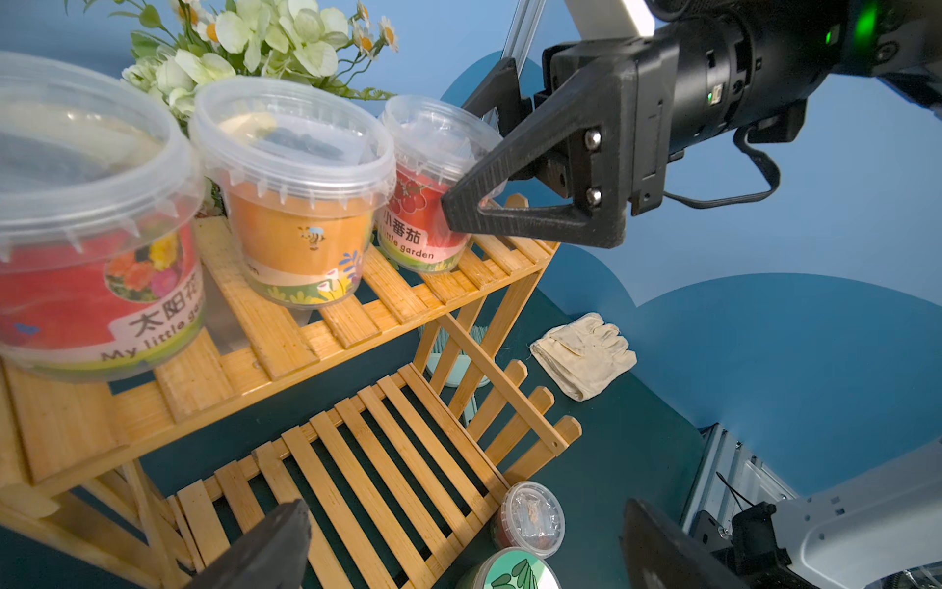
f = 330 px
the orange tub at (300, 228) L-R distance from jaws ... 5.9 centimeters to the left
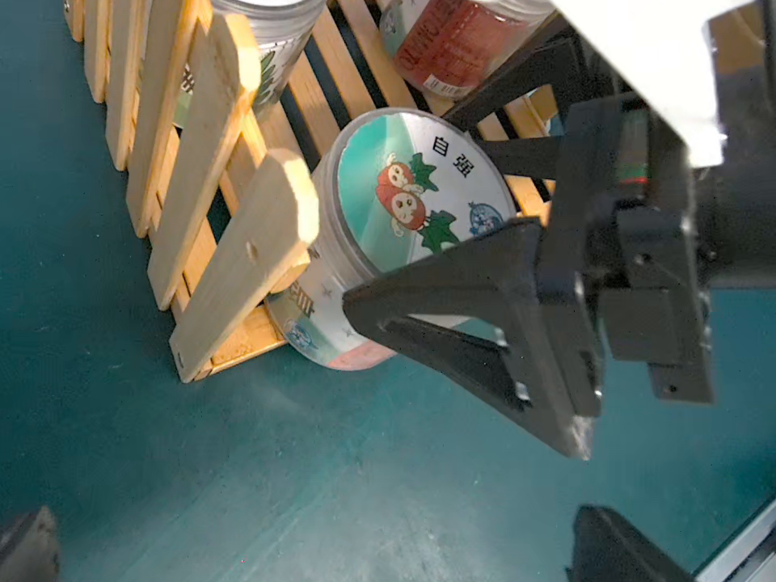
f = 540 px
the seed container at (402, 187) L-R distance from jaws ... 3.2 centimeters to the right
